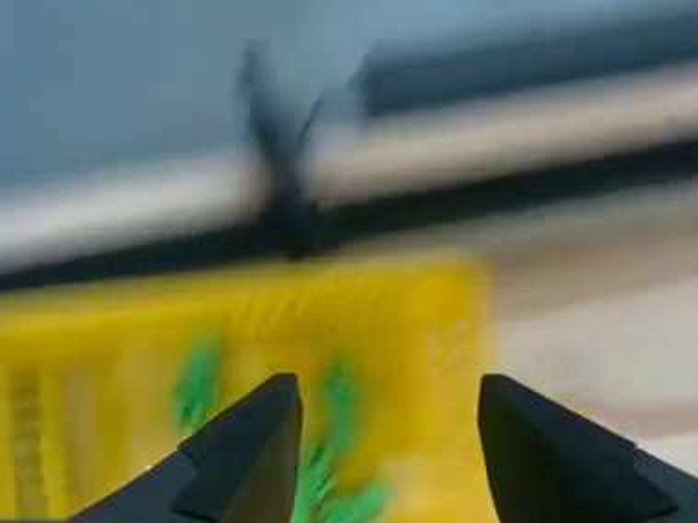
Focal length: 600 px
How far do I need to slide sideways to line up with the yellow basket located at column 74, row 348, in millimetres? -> 103 to the left
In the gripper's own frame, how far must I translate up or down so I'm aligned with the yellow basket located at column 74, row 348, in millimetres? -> 30 down
